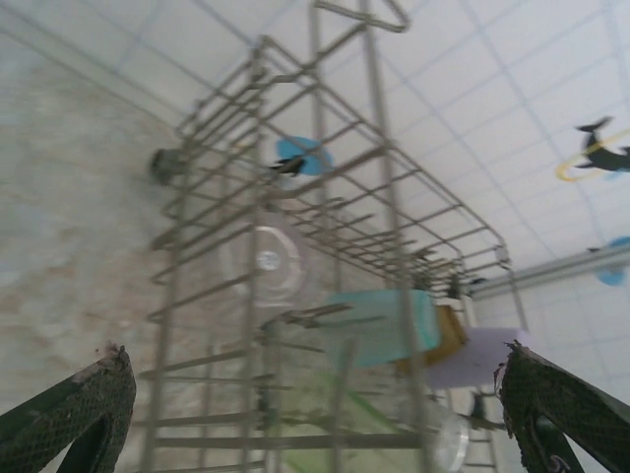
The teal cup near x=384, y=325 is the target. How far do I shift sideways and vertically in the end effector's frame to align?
Go 6.2 centimeters to the right and 16.0 centimeters down.
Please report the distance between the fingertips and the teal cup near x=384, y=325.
Distance is 26.9 centimeters.
